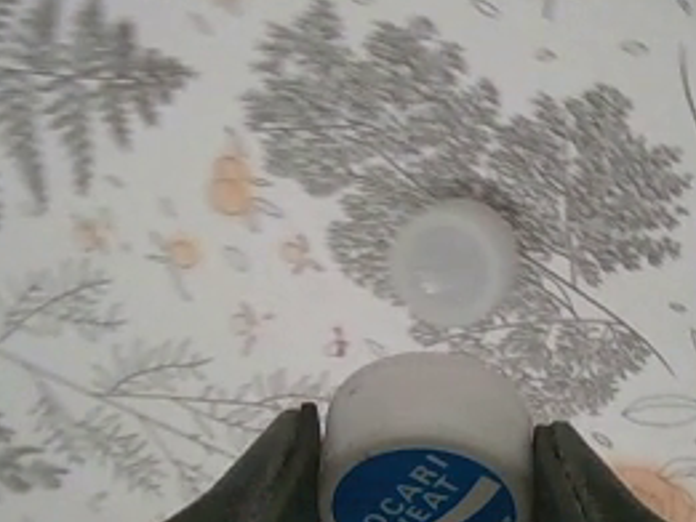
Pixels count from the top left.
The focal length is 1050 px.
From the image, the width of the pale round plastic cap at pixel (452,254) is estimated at 1.3 inches.
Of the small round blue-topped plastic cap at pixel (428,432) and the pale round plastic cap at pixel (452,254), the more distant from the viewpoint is the pale round plastic cap.
